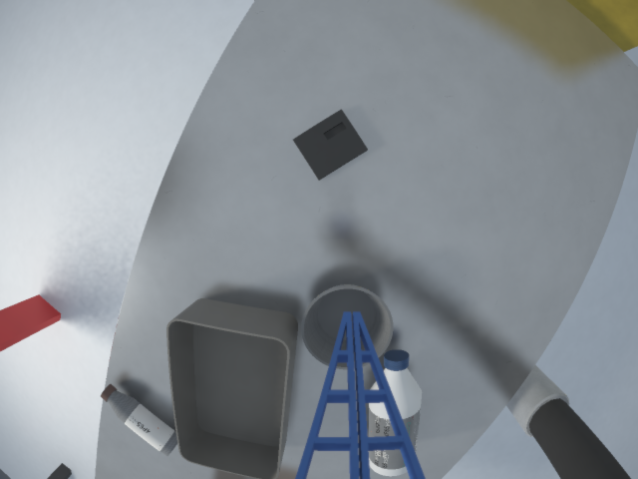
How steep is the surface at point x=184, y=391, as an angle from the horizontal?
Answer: Approximately 90 degrees
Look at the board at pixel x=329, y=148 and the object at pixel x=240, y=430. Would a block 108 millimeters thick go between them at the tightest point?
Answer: Yes
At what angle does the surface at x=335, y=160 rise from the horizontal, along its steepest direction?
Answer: Approximately 0 degrees
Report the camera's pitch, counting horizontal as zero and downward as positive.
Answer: Approximately 81 degrees
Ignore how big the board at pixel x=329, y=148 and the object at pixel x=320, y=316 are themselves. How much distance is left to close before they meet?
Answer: Approximately 118 millimeters
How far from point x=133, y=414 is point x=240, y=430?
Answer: Approximately 173 millimeters
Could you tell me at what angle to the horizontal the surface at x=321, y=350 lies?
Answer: Approximately 76 degrees
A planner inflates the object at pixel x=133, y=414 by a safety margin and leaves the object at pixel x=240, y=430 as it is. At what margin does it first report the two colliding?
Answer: Approximately 35 millimeters
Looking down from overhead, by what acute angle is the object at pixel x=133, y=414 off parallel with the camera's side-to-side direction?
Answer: Approximately 38 degrees
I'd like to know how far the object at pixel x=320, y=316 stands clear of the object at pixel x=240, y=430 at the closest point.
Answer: Approximately 12 millimeters
